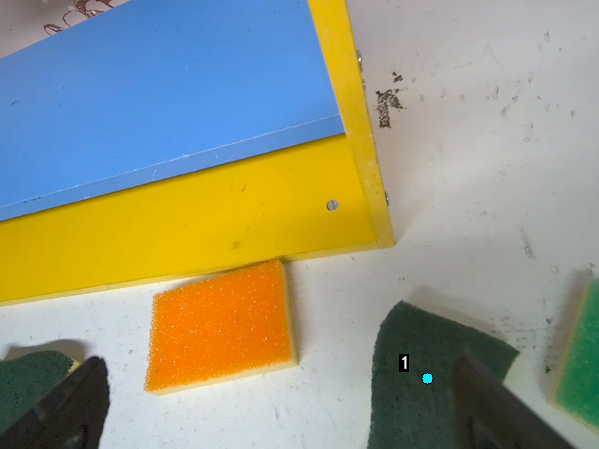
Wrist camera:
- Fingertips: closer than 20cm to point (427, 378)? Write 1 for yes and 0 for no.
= 1
